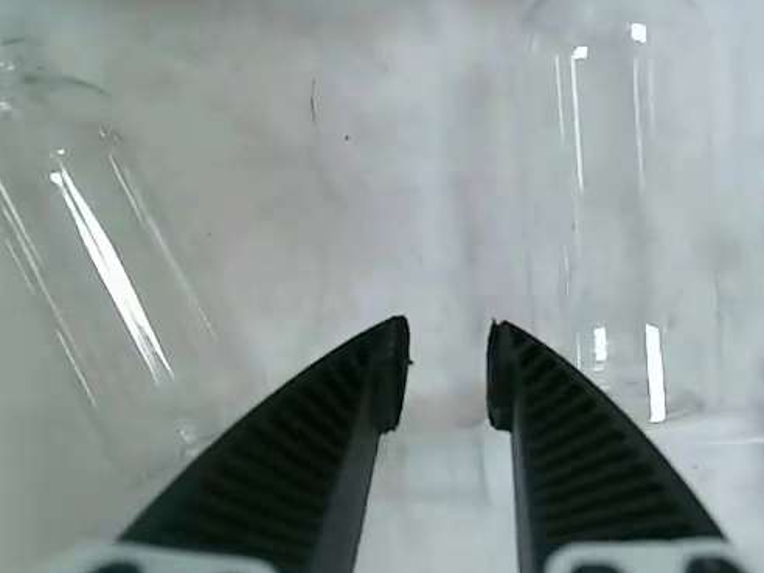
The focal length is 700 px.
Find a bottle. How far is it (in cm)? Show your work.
Position in the image: (55, 185)
Edges: (23, 274), (153, 211)
Size in the image = √((153 - 23)² + (274 - 211)²) = 144 px
Physical size ≈ 4.0 cm
Distance = focal length · physical size / size in the image = 700 · 4.0 / 144 = 19.4 cm
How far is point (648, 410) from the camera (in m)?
0.187
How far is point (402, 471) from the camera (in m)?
0.198
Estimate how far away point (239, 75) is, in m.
0.191
